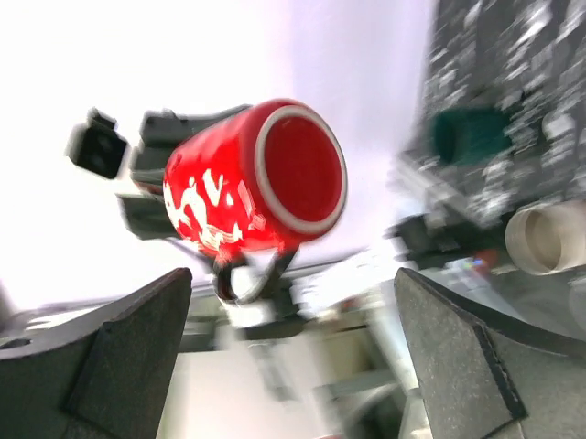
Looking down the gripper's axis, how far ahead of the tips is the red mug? approx. 0.05 m
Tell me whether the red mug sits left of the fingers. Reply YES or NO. YES
